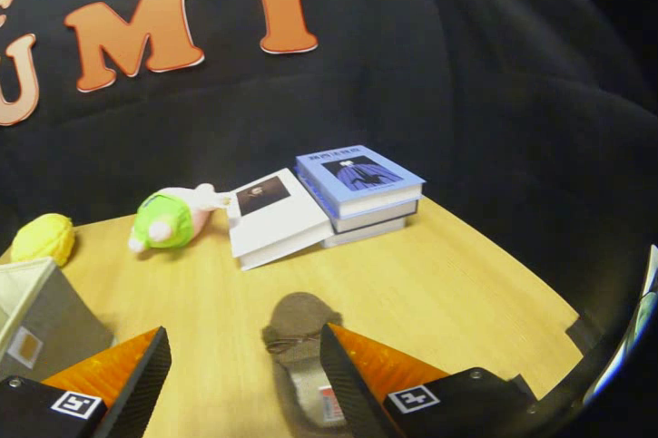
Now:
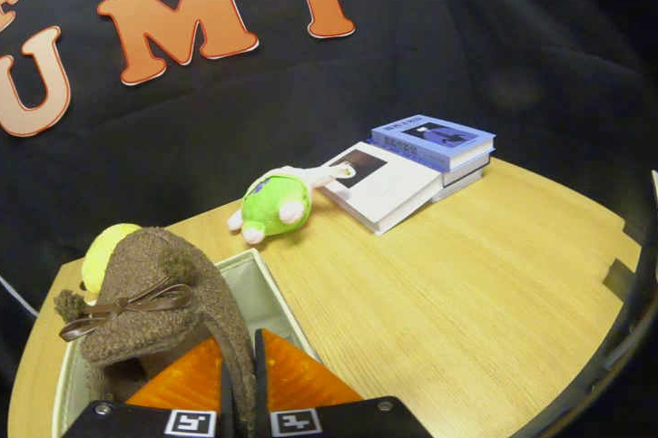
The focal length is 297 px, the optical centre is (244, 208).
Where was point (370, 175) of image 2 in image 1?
[267, 206]
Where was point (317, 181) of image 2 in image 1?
[203, 206]
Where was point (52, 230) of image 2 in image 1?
[19, 207]
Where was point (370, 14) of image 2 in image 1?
[340, 29]
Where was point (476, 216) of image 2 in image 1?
[362, 271]
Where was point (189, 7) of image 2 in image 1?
[141, 21]
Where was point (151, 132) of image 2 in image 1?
[99, 136]
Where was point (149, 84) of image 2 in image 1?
[100, 92]
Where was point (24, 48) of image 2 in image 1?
[7, 50]
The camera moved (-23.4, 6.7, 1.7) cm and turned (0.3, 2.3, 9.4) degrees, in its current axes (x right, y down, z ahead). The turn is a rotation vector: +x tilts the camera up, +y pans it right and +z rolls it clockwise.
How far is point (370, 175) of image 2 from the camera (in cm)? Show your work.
In image 1: (267, 206)
Lens distortion: too large to triangulate
Depth by eye ≈ 55.8 cm
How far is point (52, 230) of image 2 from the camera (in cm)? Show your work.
In image 1: (19, 207)
Lens distortion: too large to triangulate
Depth by eye ≈ 78.8 cm
